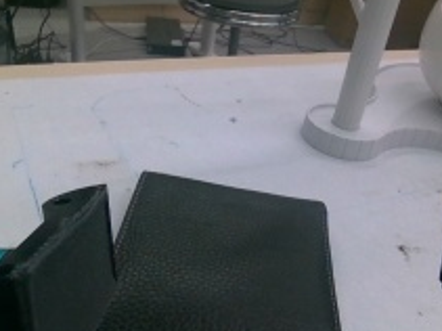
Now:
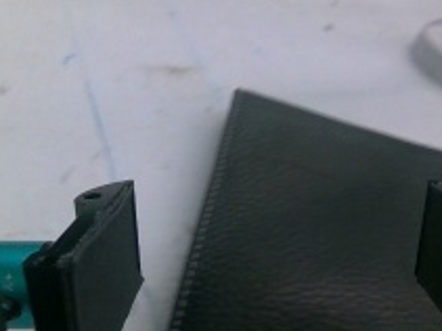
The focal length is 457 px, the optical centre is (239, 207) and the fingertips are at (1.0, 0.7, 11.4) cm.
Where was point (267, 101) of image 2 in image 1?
[167, 177]
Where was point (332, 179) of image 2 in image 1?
[220, 230]
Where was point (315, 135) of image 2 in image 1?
[208, 200]
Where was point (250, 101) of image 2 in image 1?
[152, 178]
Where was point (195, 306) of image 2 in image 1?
[108, 325]
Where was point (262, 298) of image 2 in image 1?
[163, 316]
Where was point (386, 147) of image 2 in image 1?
[267, 203]
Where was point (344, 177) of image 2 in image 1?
[230, 227]
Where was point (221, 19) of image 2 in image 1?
[142, 123]
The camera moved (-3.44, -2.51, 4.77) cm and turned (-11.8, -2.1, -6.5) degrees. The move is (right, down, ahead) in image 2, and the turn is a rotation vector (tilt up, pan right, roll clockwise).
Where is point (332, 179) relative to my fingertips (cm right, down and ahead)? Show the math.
Match in image 1: (220, 230)
Lens distortion: small
With the camera's turn undone = (220, 230) rotated by (11.8, 2.1, 6.5) degrees = (240, 134)
Shift in x = 240 − 332 = -92 px
Pixels from centre = 240 − 239 = 1 px
Depth = (focal length × move right − pixels from centre × move ahead) ÷ shift = (457 × (-3.44) − 1 × 4.77) ÷ (-92) = (-1572.08 − 4.77) ÷ (-92) = -1576.85 ÷ (-92) = 17.1 cm
Right of the camera = (x − centre x) × depth ÷ focal length = (332 − 239) × 17.1 ÷ 457 = 3.5 cm
Down from the camera = (y − centre y) × depth ÷ focal length = (179 − 207) × 17.1 ÷ 457 = -1.0 cm
From the fingertips = (right, down, depth) − fingertips = (3.5, -1.0, 17.1) − (1.0, 0.7, 11.4) = (2.5, -1.7, 5.7) cm
Between the fingers? no
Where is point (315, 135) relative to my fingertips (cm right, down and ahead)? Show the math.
Match in image 1: (208, 200)
Lens distortion: small
With the camera's turn undone = (208, 200) rotated by (11.8, 2.1, 6.5) degrees = (231, 102)
Shift in x = 231 − 315 = -84 px
Pixels from centre = 231 − 239 = -8 px
Depth = (focal length × move right − pixels from centre × move ahead) ÷ shift = (457 × (-3.44) − (-8) × 4.77) ÷ (-84) = (-1572.08 − (-38.16)) ÷ (-84) = -1533.92 ÷ (-84) = 18.3 cm
Right of the camera = (x − centre x) × depth ÷ focal length = (315 − 239) × 18.3 ÷ 457 = 3.0 cm
Down from the camera = (y − centre y) × depth ÷ focal length = (135 − 207) × 18.3 ÷ 457 = -2.9 cm
From the fingertips = (right, down, depth) − fingertips = (3.0, -2.9, 18.3) − (1.0, 0.7, 11.4) = (2.0, -3.6, 6.9) cm
Between the fingers? no
